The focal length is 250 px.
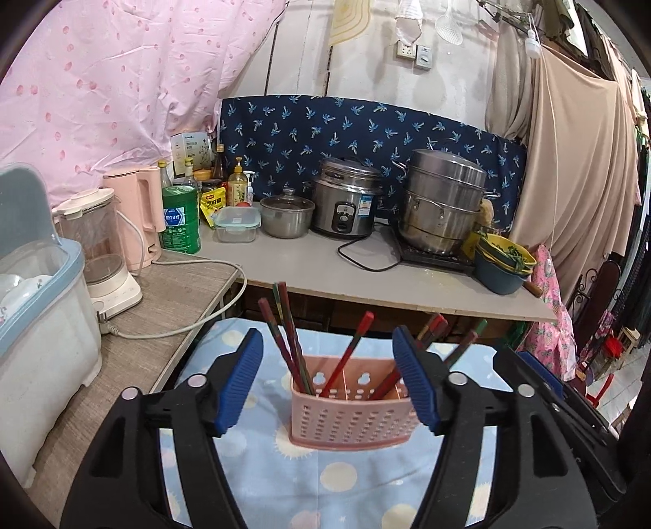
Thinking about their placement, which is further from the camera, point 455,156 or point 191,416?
point 455,156

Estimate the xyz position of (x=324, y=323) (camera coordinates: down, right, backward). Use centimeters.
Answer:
(18.4, -0.5, -75.9)

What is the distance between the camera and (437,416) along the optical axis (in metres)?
0.067

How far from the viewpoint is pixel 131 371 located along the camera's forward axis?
0.878 ft

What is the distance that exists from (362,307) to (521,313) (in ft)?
1.718

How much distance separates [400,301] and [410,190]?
14.83 inches

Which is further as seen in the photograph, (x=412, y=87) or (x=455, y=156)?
(x=412, y=87)

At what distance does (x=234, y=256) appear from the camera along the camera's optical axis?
26.51 inches

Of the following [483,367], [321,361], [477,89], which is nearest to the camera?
[321,361]

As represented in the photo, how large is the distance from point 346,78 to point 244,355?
1201mm

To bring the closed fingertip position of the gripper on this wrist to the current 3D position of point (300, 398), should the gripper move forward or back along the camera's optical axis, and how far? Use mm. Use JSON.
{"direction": "forward", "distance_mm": 99}

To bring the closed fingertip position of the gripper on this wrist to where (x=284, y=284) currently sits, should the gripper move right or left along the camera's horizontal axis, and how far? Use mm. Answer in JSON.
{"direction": "left", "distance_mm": 40}

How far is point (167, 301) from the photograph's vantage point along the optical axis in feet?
1.391

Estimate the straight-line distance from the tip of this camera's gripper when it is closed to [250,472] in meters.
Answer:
0.285

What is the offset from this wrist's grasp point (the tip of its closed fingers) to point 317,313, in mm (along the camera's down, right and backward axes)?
(114, -26, -609)

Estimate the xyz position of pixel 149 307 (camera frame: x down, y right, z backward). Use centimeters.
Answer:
(8.5, -34.6, -39.6)

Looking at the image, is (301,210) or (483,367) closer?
(483,367)

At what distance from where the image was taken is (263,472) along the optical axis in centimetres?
24.1

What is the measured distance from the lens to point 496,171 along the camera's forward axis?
0.886 m

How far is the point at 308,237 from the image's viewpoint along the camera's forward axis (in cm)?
86.0

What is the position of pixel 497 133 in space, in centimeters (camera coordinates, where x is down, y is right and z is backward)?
(-63.7, 83.6, -88.6)

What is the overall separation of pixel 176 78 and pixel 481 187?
43.17 inches

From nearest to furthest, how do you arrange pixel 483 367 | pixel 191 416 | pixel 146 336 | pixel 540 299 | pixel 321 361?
pixel 191 416, pixel 321 361, pixel 146 336, pixel 483 367, pixel 540 299

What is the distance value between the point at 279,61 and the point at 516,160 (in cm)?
120.9

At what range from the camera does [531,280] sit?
83.2cm

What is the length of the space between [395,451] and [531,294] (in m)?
0.836

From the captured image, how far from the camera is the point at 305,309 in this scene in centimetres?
73.2
